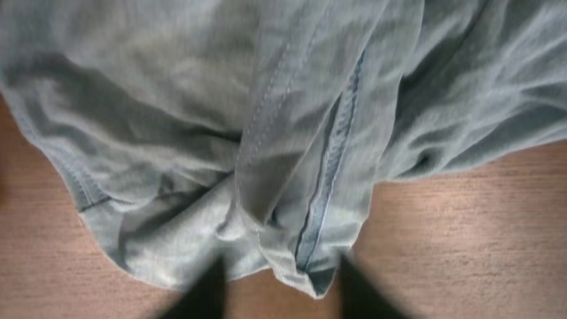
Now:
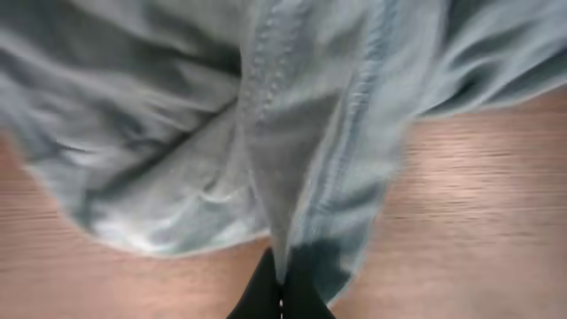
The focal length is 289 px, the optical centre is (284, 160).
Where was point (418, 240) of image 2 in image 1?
[403, 279]
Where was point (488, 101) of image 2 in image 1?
[447, 170]
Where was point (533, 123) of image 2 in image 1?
[484, 186]
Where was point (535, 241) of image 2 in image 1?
[502, 280]
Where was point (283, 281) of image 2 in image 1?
on the gripper
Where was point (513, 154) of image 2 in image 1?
[472, 209]
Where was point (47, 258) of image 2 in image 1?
[86, 291]
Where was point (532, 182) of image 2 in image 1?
[491, 231]
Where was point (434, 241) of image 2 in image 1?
[416, 279]
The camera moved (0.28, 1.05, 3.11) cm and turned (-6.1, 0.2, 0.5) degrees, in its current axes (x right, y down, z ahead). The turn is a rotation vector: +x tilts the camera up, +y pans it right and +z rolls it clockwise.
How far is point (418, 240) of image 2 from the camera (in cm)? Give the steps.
Match in image 1: (403, 279)
Lens distortion: small
Without the rotation = (403, 279) rotated by (6.1, -0.2, -0.5) degrees = (398, 243)
Disparity in x = 398 - 418 = -20 px
Pixels from centre = 398 - 284 = 114 px
Depth = (focal length · move right - pixels from centre · move ahead) / disparity = (289 · 0.28 - 114 · 3.11) / (-20) = (80.92 - 354.54) / (-20) = -273.62 / (-20) = 13.7 cm
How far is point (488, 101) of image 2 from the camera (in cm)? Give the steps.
Match in image 1: (447, 170)
Lens distortion: small
Without the rotation = (447, 170) rotated by (6.1, -0.2, -0.5) degrees = (446, 138)
Disparity in x = 446 - 488 = -42 px
Pixels from centre = 446 - 284 = 162 px
Depth = (focal length · move right - pixels from centre · move ahead) / disparity = (289 · 0.28 - 162 · 3.11) / (-42) = (80.92 - 503.82) / (-42) = -422.9 / (-42) = 10.1 cm
